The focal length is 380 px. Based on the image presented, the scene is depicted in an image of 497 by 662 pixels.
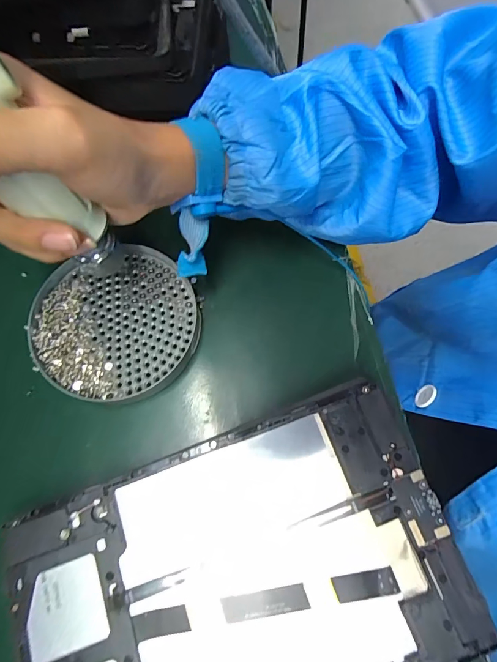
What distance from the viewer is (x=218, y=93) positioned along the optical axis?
22.1 cm

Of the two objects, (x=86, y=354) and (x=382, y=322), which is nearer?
(x=86, y=354)

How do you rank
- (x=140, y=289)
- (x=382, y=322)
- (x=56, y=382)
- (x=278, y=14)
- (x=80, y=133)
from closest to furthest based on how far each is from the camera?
(x=80, y=133) → (x=56, y=382) → (x=140, y=289) → (x=382, y=322) → (x=278, y=14)

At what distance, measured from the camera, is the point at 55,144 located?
0.139 metres

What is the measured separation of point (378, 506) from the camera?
0.717 ft

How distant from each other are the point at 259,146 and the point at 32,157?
121mm

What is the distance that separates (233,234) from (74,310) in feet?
0.430

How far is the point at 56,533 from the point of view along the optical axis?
21.4 cm

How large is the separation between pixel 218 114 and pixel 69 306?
16.6 cm

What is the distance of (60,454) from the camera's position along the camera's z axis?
256mm

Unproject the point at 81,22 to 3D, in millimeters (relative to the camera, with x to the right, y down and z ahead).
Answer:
(-96, -178, 218)

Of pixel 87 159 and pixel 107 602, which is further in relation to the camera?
pixel 107 602

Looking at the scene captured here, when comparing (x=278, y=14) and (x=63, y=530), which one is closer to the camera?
(x=63, y=530)

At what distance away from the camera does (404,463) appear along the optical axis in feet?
0.744

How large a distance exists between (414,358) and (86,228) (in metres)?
0.289

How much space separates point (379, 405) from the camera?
237 millimetres

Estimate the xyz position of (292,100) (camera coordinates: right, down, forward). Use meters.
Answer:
(0.027, -0.143, 0.234)

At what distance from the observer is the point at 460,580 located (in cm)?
20.8

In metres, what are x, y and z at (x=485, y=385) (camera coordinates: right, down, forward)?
(0.159, 0.037, 0.254)

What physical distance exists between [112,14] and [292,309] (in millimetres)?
214

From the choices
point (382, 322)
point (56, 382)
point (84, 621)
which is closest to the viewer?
point (84, 621)

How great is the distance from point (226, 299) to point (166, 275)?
4.9cm

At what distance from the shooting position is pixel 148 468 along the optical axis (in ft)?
0.746
